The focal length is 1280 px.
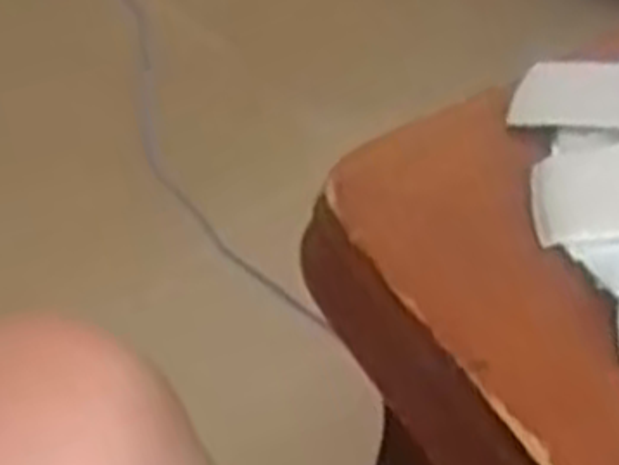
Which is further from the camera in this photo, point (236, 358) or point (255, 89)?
point (255, 89)

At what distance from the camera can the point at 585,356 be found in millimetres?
445

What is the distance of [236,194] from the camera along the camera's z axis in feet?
4.751

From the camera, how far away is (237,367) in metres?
0.984

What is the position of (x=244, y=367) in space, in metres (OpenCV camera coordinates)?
(-0.049, 0.102, 0.984)

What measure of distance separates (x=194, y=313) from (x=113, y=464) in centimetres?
50.4

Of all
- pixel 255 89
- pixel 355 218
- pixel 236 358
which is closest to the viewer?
pixel 355 218

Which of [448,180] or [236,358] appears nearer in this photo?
[448,180]

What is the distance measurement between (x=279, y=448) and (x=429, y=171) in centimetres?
50.9

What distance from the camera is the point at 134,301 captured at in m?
0.987

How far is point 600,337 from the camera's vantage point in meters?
0.450

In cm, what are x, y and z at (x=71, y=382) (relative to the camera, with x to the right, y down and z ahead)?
(-8.8, 5.6, 48.6)

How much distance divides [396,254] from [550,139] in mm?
88

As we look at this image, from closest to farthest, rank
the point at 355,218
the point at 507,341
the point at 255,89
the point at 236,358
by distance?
1. the point at 507,341
2. the point at 355,218
3. the point at 236,358
4. the point at 255,89

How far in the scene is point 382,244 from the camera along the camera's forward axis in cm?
48.9

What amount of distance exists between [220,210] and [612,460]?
1.028 metres

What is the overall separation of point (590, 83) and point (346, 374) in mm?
485

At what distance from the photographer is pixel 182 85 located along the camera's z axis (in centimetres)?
139.5

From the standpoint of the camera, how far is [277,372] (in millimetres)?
982

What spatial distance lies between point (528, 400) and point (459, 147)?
4.76 inches

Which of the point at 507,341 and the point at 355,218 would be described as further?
the point at 355,218

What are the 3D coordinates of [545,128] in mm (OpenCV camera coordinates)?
(96, -42, 520)

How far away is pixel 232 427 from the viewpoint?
38.78 inches
